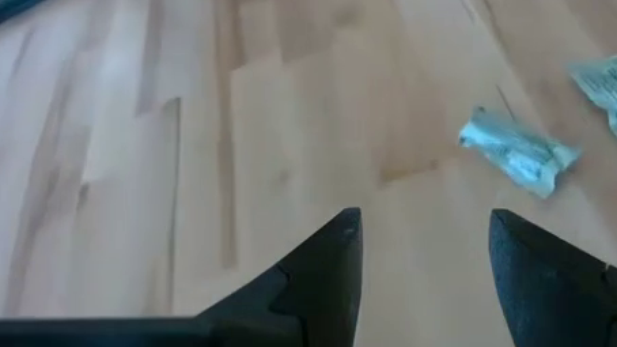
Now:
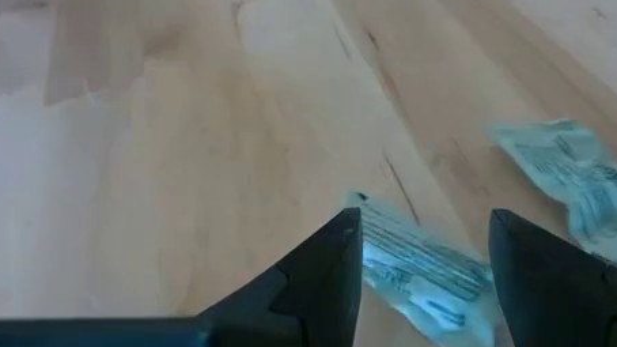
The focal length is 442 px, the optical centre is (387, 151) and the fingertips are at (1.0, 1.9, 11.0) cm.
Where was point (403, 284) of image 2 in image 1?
[506, 154]
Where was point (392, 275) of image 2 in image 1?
[500, 149]
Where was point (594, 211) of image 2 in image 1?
out of view
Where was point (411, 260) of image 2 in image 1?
[510, 142]
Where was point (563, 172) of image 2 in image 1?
[609, 90]
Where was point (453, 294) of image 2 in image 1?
[534, 159]
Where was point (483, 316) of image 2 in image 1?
[549, 171]
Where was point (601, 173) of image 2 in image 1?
out of view
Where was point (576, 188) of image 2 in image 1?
[616, 100]
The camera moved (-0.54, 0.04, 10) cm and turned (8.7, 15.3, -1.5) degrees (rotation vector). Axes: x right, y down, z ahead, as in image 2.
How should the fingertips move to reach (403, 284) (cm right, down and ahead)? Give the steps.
Match in image 1: (506, 154)
Lens distortion: small
Corrected for the turn = (506, 154) rotated by (-8.7, -15.3, 1.5) degrees = (385, 222)
Parallax in y = 222 - 284 = -62 px
Pixels from centre = 222 - 151 = 71 px
Depth = (focal length × move down - pixels from centre × move ahead) / parallax = (442 × 0.04 - 71 × 10) / (-62) = (17.68 - 710) / (-62) = -692.32 / (-62) = 11.2 cm
Right of the camera = (x - centre x) × depth / focal length = (403 - 387) × 11.2 / 442 = 0.4 cm
Down from the camera = (y - centre y) × depth / focal length = (284 - 151) × 11.2 / 442 = 3.4 cm
From the fingertips = (right, down, depth) - fingertips = (0.4, 3.4, 11.2) - (1.0, 1.9, 11.0) = (-0.6, 1.5, 0.2) cm
Between the fingers? maybe
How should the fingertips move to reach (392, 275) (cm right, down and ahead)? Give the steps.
Match in image 1: (500, 149)
Lens distortion: small
Corrected for the turn = (500, 149) rotated by (-8.7, -15.3, 1.5) degrees = (379, 217)
Parallax in y = 217 - 275 = -58 px
Pixels from centre = 217 - 151 = 66 px
Depth = (focal length × move down - pixels from centre × move ahead) / parallax = (442 × 0.04 - 66 × 10) / (-58) = (17.68 - 660) / (-58) = -642.32 / (-58) = 11.1 cm
Right of the camera = (x - centre x) × depth / focal length = (392 - 387) × 11.1 / 442 = 0.1 cm
Down from the camera = (y - centre y) × depth / focal length = (275 - 151) × 11.1 / 442 = 3.1 cm
From the fingertips = (right, down, depth) - fingertips = (0.1, 3.1, 11.1) - (1.0, 1.9, 11.0) = (-0.9, 1.2, 0.1) cm
Between the fingers? maybe
